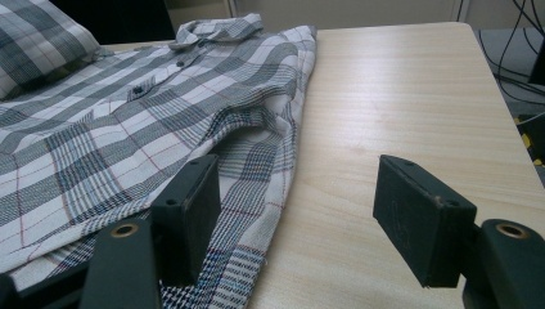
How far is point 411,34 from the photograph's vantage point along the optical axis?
36.9 centimetres

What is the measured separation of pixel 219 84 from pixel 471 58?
0.266 metres

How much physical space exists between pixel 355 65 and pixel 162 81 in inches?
9.48

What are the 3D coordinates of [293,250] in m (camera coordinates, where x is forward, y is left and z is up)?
(0.144, -0.011, -0.049)

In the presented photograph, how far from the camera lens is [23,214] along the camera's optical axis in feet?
0.647

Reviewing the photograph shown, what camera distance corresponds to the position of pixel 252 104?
0.713 feet

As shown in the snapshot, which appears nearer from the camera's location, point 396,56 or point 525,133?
point 396,56

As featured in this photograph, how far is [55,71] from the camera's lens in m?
0.452

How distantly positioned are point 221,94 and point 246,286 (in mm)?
208

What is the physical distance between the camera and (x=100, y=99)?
1.169 ft

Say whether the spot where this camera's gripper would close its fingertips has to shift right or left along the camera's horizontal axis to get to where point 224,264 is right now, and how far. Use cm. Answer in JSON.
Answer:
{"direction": "left", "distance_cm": 3.2}

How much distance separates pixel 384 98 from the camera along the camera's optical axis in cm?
24.9

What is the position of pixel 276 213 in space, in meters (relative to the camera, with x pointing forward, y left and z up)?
(0.150, -0.003, -0.031)

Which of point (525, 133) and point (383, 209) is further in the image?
point (525, 133)

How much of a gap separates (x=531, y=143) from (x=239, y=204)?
137.2 centimetres

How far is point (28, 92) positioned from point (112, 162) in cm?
33.5

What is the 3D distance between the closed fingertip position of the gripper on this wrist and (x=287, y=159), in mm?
67

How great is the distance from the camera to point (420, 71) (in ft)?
0.915

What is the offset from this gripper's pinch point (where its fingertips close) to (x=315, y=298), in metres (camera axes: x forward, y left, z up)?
(0.011, -0.011, -0.057)

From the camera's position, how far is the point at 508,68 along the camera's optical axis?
5.084 feet

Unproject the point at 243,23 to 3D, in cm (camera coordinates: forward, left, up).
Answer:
(44.7, 4.6, 21.0)

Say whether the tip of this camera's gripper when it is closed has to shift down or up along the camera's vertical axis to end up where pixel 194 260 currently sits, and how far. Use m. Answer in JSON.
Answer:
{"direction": "down", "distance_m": 0.022}

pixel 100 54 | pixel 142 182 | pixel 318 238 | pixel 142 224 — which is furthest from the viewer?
pixel 100 54

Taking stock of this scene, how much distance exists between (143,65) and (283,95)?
32.7 cm

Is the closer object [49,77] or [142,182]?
[142,182]

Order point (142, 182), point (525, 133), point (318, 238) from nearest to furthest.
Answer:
point (318, 238) < point (142, 182) < point (525, 133)

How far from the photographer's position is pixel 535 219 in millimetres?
136
